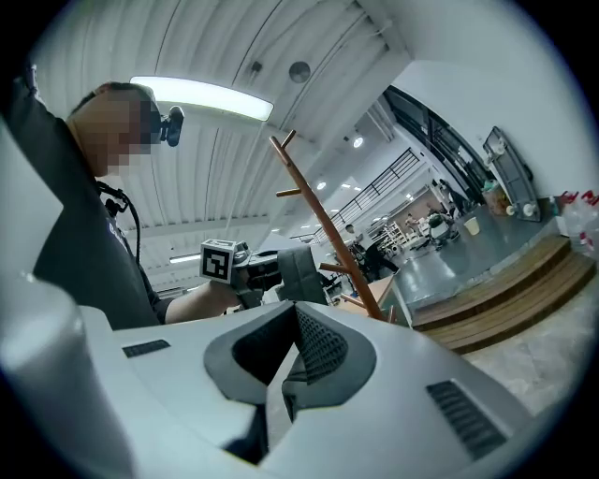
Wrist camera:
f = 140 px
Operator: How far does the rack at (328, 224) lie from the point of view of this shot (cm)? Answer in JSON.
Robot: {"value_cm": 39.7}
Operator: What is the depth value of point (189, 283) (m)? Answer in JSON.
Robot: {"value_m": 4.048}
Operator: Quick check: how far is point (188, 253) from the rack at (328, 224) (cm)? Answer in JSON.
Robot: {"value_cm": 397.0}
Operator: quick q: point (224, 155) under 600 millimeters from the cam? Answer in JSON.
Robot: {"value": false}
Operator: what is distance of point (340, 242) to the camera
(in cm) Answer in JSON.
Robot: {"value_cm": 38.0}
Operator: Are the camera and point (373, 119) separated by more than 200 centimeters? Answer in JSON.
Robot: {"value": true}
